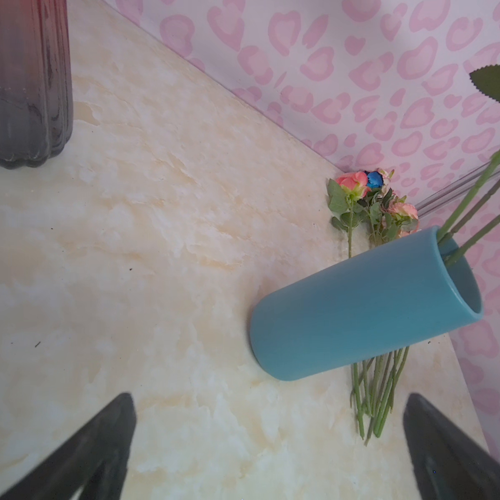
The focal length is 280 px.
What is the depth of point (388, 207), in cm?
66.9
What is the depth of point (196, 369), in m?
0.276
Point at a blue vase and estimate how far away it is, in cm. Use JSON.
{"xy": [386, 299], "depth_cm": 21.5}
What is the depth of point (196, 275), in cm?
32.0
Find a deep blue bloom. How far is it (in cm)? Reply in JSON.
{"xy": [375, 178], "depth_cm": 66.6}
